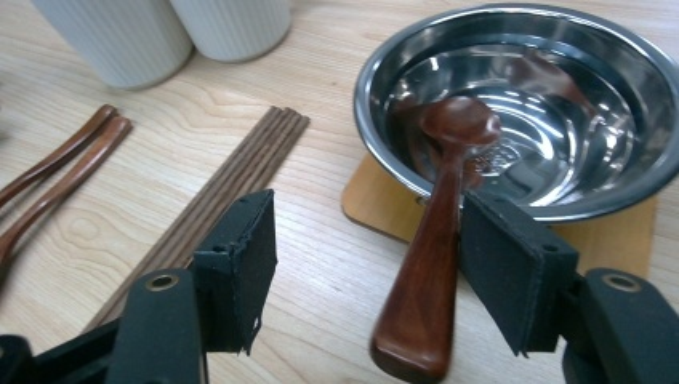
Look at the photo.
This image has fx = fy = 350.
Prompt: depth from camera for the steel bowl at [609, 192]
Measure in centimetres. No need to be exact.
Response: approximately 12 cm

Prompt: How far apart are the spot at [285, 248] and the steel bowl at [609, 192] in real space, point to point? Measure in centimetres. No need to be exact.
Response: approximately 14 cm

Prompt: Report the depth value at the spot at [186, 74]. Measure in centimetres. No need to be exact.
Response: approximately 29 cm

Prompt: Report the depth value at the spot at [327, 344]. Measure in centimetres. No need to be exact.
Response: approximately 15 cm

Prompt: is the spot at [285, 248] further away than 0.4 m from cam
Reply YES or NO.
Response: NO

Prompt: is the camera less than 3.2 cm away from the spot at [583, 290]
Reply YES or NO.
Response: NO

